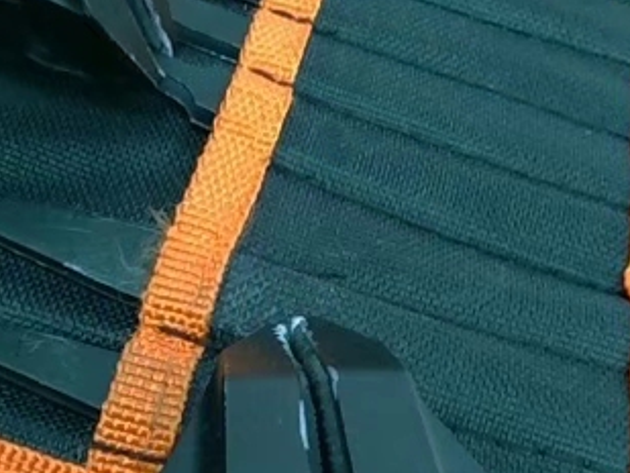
Input: whats closer to the camera point 478,286 or point 396,43
[A] point 396,43
[B] point 478,286
Output: B
Input: Calculate the distance from point 478,286 to point 494,143.
[A] 0.5 in
[B] 1.0 in
[C] 0.1 in
[D] 0.2 in
Output: B
Input: Depth of point 545,241 from the viewer?
[A] 7.7 in
[B] 4.6 in
[C] 13.0 in
Output: B
Input: Between point 616,39 and point 1,139, which is further from where the shot was taken?
[A] point 1,139
[B] point 616,39
Output: B
Input: Checking: how far is point 474,341 from my camera right now?
[A] 18.8 in
[B] 4.4 in
[C] 38.8 in
[D] 9.1 in
Output: B
Input: Give the depth of point 494,143 relative to the camera.
[A] 4.9 in
[B] 3.0 in
[C] 1.1 in
[D] 1.8 in
Output: A
